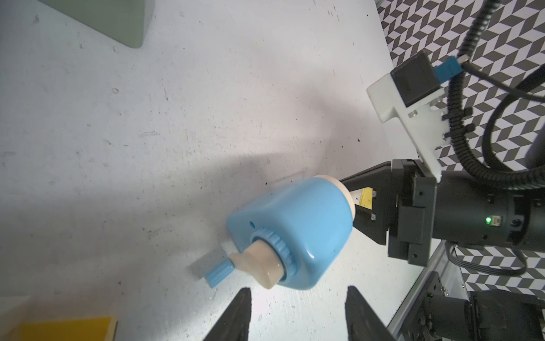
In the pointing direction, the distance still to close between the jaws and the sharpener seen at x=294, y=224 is 20 millimeters.
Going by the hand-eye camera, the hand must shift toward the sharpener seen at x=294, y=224 up.
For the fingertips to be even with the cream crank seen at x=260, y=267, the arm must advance 6 millimeters.
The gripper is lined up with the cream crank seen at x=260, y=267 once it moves 15 millimeters to the left and 9 millimeters up.
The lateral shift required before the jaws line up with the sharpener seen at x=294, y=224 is 3 millimeters to the right.
